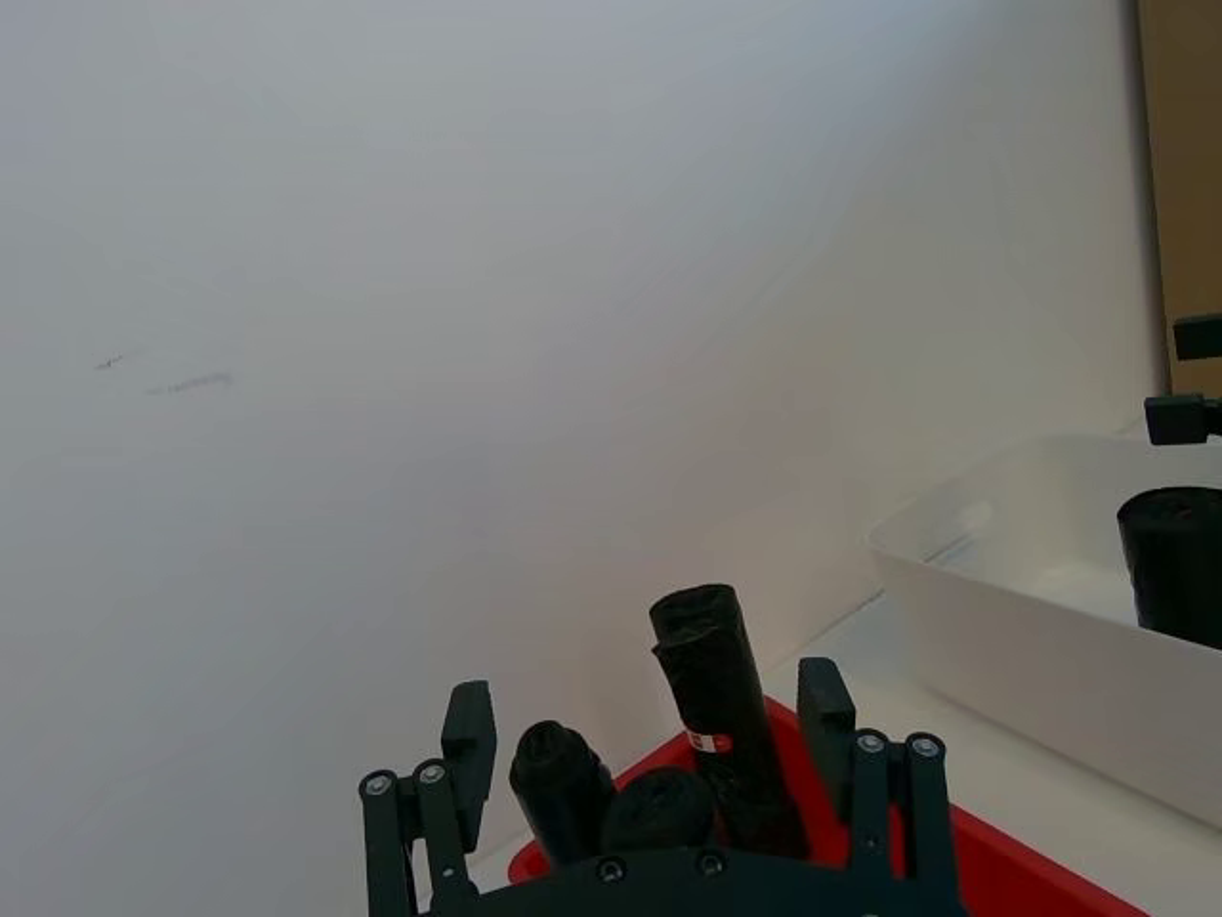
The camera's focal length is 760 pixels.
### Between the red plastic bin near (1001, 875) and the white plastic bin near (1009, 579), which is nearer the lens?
That's the red plastic bin.

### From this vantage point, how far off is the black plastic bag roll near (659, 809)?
Close to 27 cm.

